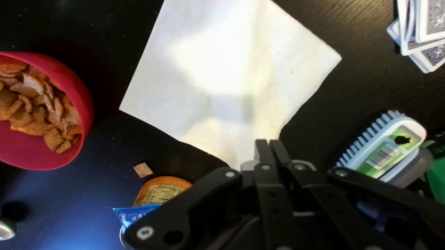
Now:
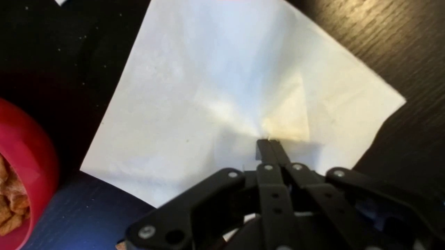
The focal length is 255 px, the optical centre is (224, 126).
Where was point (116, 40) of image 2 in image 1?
[132, 17]
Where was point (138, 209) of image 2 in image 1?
[149, 140]
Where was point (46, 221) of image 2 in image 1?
[84, 149]
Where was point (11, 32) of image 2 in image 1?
[60, 11]
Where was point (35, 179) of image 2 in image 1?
[83, 111]
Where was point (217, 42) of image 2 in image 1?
[200, 18]
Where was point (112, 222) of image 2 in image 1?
[131, 150]
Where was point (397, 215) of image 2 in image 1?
on the gripper
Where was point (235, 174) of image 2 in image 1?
on the gripper
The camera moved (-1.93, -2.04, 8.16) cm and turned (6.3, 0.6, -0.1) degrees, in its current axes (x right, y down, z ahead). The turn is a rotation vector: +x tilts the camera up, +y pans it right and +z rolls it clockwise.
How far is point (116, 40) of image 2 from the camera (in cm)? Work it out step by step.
Match in image 1: (132, 17)
Lens distortion: small
Without the rotation = (132, 17) rotated by (-6.3, -0.6, 0.1) degrees = (133, 48)
Disparity in x = 133 - 116 = 17 px
Pixels from centre = 133 - 224 = -91 px
Depth = (focal length * move right - pixels from centre * move ahead) / disparity = (255 * (-1.93) - (-91) * 8.16) / 17 = (-492.15 - (-742.56)) / 17 = 250.41 / 17 = 14.7 cm
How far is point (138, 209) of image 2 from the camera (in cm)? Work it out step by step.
Match in image 1: (149, 140)
Lens distortion: small
Without the rotation = (149, 140) rotated by (-6.3, -0.6, 0.1) degrees = (145, 168)
Disparity in y = 168 - 209 = -41 px
Pixels from centre = 168 - 126 = 42 px
Depth = (focal length * move down - pixels from centre * move ahead) / disparity = (255 * (-2.04) - 42 * 8.16) / (-41) = (-520.2 - 342.72) / (-41) = -862.92 / (-41) = 21.0 cm
